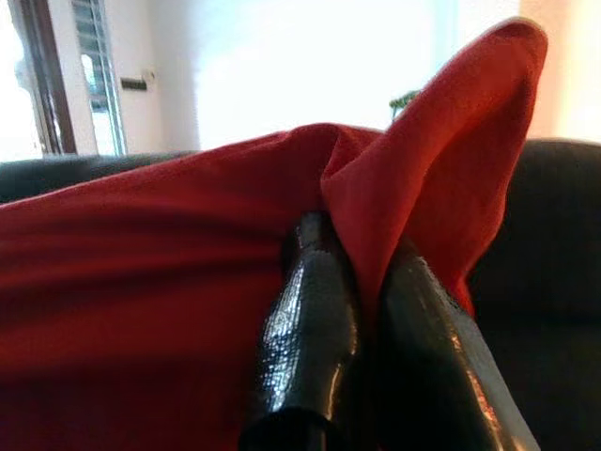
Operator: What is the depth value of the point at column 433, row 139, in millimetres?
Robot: 69 mm.
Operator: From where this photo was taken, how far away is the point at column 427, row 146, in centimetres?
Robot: 6.8 cm.
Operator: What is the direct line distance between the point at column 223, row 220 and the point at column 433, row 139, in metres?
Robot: 0.058 m.
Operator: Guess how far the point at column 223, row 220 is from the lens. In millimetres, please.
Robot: 102 mm.
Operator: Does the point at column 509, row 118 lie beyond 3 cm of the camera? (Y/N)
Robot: Y.
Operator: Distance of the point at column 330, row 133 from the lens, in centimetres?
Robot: 9.8 cm.
